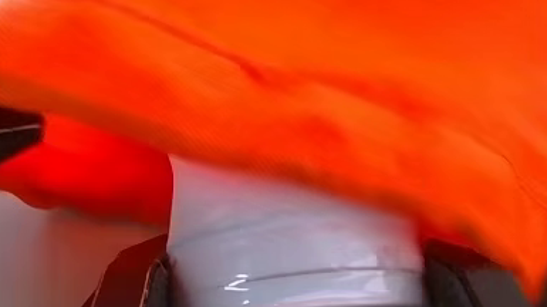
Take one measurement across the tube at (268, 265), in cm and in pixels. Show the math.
True size ≈ 3.5 cm
Endpoints: (170, 255), (421, 281)
Size in the image = √((421 - 170)² + (281 - 255)²) = 252 px
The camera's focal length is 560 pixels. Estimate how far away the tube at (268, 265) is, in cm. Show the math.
Depth = focal length · true size / size in the image = 560 · 3.5 / 252 = 7.8 cm
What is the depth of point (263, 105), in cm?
7.5
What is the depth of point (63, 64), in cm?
7.1
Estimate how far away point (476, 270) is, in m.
0.075
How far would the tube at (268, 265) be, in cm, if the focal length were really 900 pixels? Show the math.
Depth = focal length · true size / size in the image = 900 · 3.5 / 252 = 12.5 cm
